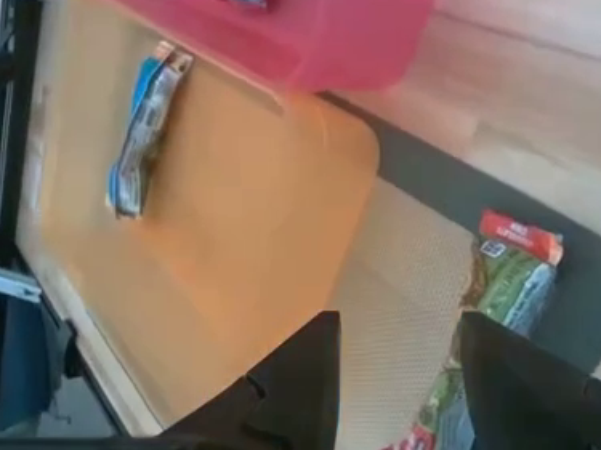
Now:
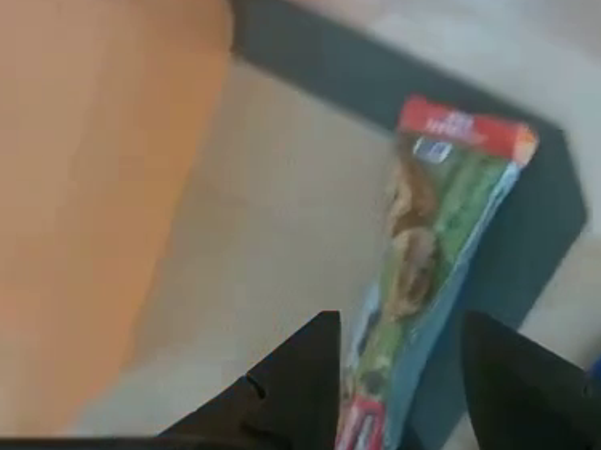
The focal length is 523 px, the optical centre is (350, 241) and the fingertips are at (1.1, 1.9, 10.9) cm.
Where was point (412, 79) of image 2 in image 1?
[496, 198]
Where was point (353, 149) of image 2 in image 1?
[452, 247]
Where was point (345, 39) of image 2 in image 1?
[452, 165]
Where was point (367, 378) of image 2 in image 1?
[423, 413]
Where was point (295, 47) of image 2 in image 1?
[417, 172]
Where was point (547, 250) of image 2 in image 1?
[595, 341]
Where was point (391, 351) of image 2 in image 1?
[440, 397]
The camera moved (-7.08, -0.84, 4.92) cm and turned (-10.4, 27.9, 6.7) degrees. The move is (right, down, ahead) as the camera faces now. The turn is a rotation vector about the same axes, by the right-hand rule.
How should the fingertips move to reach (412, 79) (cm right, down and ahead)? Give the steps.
In image 1: (496, 198)
Lens distortion: small
With the camera's turn undone = (496, 198) rotated by (10.4, -27.9, -6.7) degrees = (224, 97)
Disparity in x = 224 − 412 = -188 px
Pixels from centre = 224 − 350 = -126 px
Depth = (focal length × move right − pixels from centre × move ahead) ÷ disparity = (523 × (-7.08) − (-126) × 4.92) ÷ (-188) = (-3702.84 − (-619.92)) ÷ (-188) = -3082.92 ÷ (-188) = 16.4 cm
Right of the camera = (x − centre x) × depth ÷ focal length = (412 − 350) × 16.4 ÷ 523 = 1.9 cm
Down from the camera = (y − centre y) × depth ÷ focal length = (79 − 241) × 16.4 ÷ 523 = -5.1 cm
Offset = (right, down, depth) − fingertips = (1.9, -5.1, 16.4) − (1.1, 1.9, 10.9) = (0.8, -7.0, 5.5) cm
Between the fingers? no
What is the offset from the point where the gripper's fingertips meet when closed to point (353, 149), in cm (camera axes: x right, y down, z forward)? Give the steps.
In image 1: (452, 247)
Lens distortion: small
With the camera's turn undone = (452, 247) rotated by (10.4, -27.9, -6.7) degrees = (185, 151)
Disparity in x = 185 − 353 = -168 px
Pixels from centre = 185 − 350 = -165 px
Depth = (focal length × move right − pixels from centre × move ahead) ÷ disparity = (523 × (-7.08) − (-165) × 4.92) ÷ (-168) = (-3702.84 − (-811.8)) ÷ (-168) = -2891.04 ÷ (-168) = 17.2 cm
Right of the camera = (x − centre x) × depth ÷ focal length = (353 − 350) × 17.2 ÷ 523 = 0.1 cm
Down from the camera = (y − centre y) × depth ÷ focal length = (149 − 241) × 17.2 ÷ 523 = -3.0 cm
Offset = (right, down, depth) − fingertips = (0.1, -3.0, 17.2) − (1.1, 1.9, 10.9) = (-1.0, -4.9, 6.3) cm
Between the fingers? no
